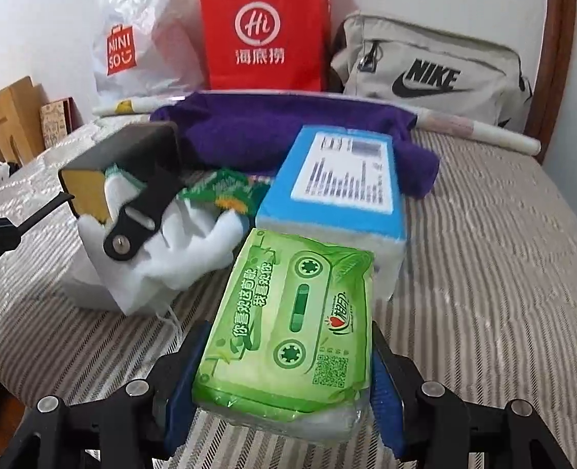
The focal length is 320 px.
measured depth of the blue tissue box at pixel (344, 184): 20.6 centimeters
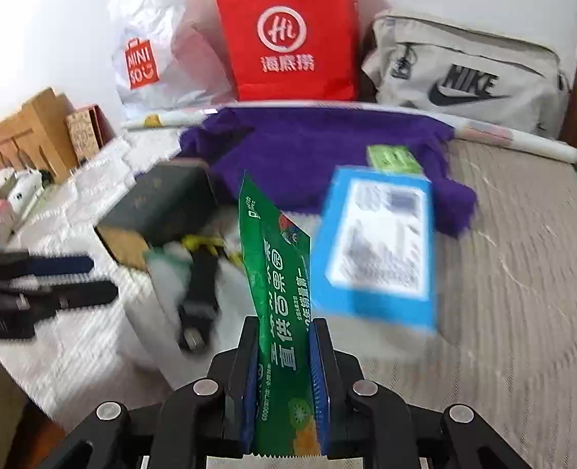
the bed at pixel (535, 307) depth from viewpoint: 21.6 centimeters
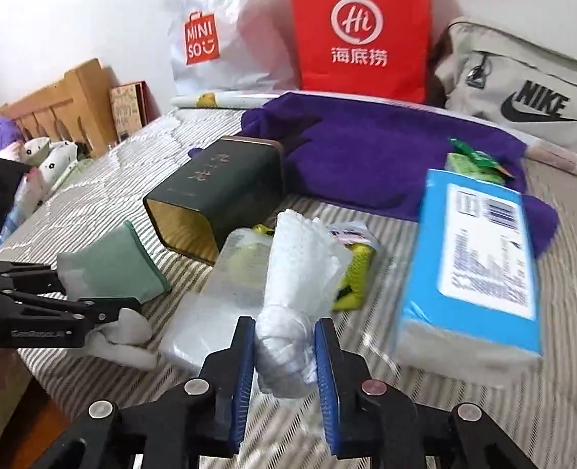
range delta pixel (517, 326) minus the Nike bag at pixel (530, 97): -20.2 centimeters
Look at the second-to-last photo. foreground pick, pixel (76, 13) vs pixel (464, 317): pixel (464, 317)
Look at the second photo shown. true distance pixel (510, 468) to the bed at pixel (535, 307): 24.7 centimeters
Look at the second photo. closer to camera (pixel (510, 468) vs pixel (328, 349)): pixel (510, 468)
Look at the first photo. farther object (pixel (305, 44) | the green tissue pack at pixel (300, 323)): pixel (305, 44)
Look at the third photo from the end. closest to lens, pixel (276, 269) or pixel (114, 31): pixel (276, 269)
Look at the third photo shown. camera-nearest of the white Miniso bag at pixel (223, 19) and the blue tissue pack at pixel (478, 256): the blue tissue pack
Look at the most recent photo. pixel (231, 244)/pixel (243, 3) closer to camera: pixel (231, 244)
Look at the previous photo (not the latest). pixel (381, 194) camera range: 25.3 centimeters
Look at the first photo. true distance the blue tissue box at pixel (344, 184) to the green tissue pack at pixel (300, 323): 12.8 centimeters
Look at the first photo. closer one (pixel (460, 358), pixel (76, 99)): pixel (460, 358)
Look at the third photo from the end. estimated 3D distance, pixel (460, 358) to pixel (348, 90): 48.3 centimeters
